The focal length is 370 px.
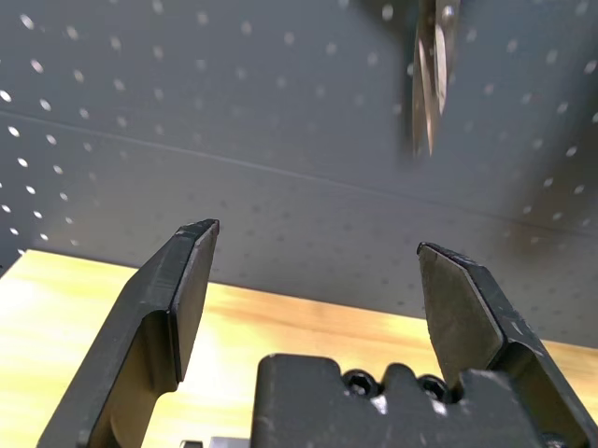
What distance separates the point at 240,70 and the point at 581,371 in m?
0.362

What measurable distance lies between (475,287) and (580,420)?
3.3cm

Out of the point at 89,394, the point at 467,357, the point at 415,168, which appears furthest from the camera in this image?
the point at 415,168

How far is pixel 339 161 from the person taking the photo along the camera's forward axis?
241 mm

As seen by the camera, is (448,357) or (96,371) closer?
(96,371)

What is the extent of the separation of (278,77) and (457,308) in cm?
16.3

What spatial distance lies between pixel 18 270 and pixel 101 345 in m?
0.291

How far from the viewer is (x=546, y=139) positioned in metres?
0.229

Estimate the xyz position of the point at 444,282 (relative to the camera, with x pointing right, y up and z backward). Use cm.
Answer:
(4.1, -1.6, -10.4)

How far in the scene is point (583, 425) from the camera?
2.45 inches

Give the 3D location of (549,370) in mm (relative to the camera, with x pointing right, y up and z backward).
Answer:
(48, -28, -70)

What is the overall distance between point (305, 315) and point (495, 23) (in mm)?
235

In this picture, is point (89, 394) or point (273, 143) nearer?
point (89, 394)

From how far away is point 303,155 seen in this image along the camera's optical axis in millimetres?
239

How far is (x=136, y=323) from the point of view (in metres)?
0.074

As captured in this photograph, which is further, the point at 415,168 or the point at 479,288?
the point at 415,168

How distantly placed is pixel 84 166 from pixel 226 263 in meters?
0.123

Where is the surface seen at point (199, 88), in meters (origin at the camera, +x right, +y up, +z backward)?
(-0.057, 0.080, -0.214)

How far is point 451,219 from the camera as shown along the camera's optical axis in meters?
0.268

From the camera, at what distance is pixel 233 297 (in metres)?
0.311

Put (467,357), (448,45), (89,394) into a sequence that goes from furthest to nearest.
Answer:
1. (448,45)
2. (467,357)
3. (89,394)

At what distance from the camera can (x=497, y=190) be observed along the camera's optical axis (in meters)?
0.253

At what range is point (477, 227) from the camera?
27.2cm
